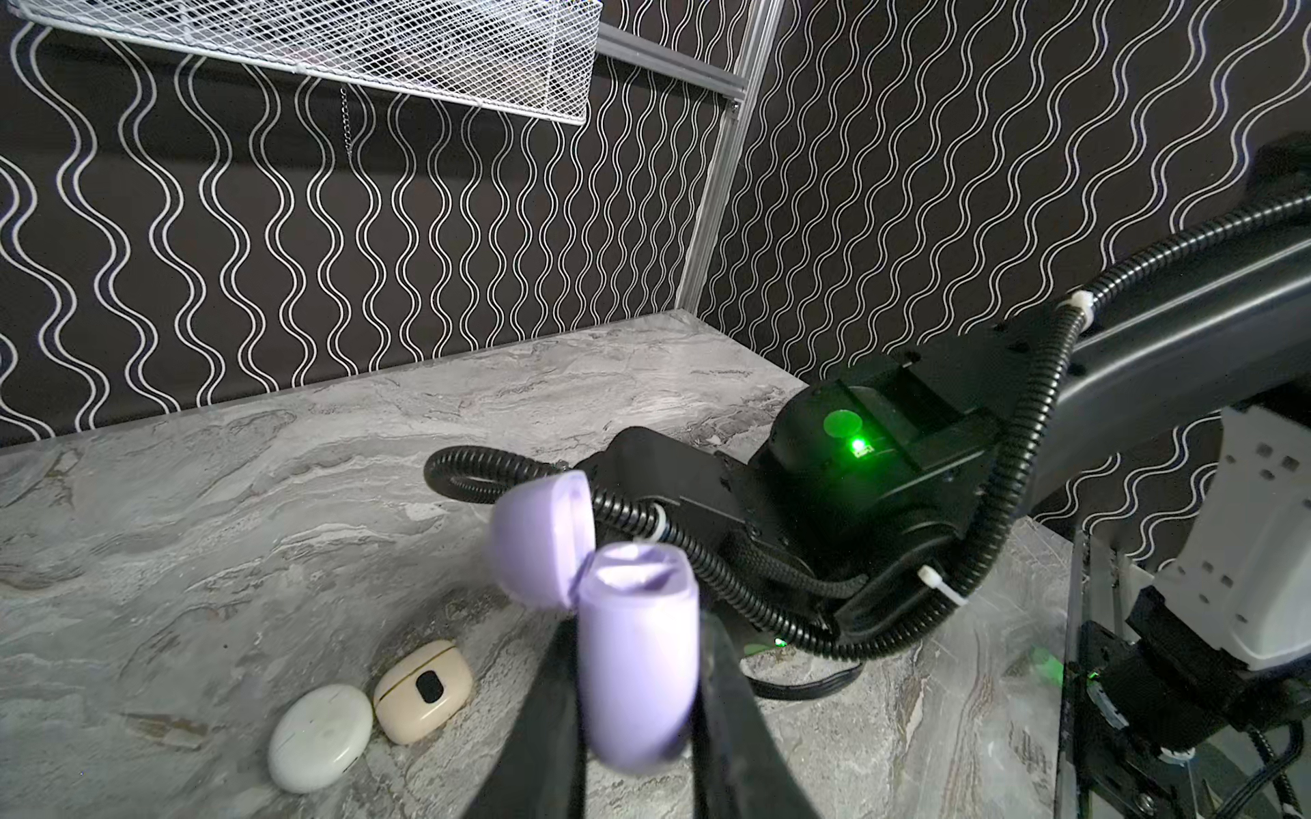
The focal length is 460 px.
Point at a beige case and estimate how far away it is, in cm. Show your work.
Pixel: (412, 703)
Edges: (400, 661), (443, 723)
Size in pixels = sqrt((443 - 400)^2 + (723 - 661)^2) = 75 px
True size: about 4.5 cm
Depth = focal length * true size / size in pixels = 460 * 4.5 / 75 = 27.6 cm
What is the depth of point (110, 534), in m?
0.339
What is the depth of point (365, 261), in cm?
54.2
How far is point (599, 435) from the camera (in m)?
0.570
